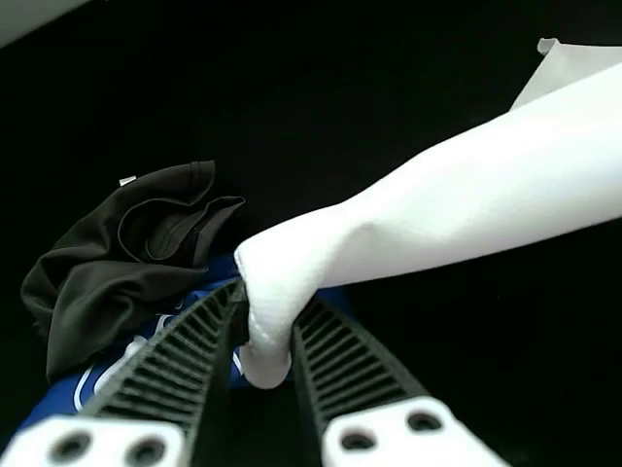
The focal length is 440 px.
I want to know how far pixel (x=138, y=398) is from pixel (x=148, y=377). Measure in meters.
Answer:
Approx. 0.006 metres.
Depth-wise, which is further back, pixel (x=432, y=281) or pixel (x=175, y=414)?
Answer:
Pixel (x=432, y=281).
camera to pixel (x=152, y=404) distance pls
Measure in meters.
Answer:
Approx. 0.085 metres.
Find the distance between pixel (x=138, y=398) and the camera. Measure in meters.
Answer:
Approx. 0.086 metres.
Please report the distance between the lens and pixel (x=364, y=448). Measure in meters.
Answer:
Approx. 0.075 metres.
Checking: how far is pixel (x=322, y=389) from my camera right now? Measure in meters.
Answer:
Approx. 0.091 metres.
